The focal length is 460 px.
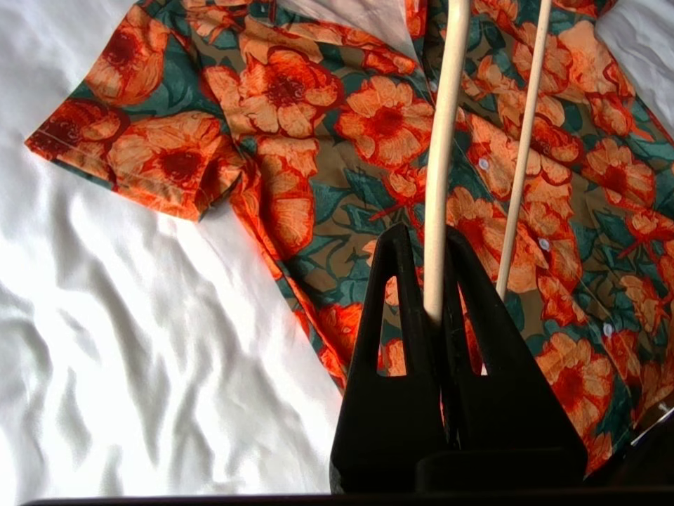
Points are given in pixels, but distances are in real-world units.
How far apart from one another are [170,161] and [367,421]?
407 millimetres

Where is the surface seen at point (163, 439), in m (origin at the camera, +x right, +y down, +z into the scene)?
(-0.133, 0.144, 0.362)

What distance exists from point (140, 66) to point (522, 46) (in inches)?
16.82

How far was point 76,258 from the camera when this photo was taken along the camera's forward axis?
0.398m

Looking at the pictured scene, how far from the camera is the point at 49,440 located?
352mm

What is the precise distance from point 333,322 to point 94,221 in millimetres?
222

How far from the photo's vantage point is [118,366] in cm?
37.4

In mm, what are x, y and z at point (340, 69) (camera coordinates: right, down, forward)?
(4, -190, 476)

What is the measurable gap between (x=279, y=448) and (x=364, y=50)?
402mm

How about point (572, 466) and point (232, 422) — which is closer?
point (572, 466)

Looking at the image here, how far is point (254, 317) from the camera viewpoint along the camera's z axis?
15.90 inches

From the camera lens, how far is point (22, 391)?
359mm

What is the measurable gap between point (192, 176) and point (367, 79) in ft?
0.671

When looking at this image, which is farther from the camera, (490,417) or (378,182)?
(378,182)

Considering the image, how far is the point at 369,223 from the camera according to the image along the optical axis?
1.438 ft

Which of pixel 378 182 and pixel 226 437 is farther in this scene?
pixel 378 182

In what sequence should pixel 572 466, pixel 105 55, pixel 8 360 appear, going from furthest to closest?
pixel 105 55, pixel 8 360, pixel 572 466

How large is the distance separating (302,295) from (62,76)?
30.4 centimetres

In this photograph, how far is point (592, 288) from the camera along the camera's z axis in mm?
454

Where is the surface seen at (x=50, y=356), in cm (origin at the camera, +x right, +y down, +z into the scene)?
(-22.0, 8.0, 37.0)

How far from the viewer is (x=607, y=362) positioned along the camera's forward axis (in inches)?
17.12

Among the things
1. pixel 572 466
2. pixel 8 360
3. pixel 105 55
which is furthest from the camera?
pixel 105 55

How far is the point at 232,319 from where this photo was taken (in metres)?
0.400
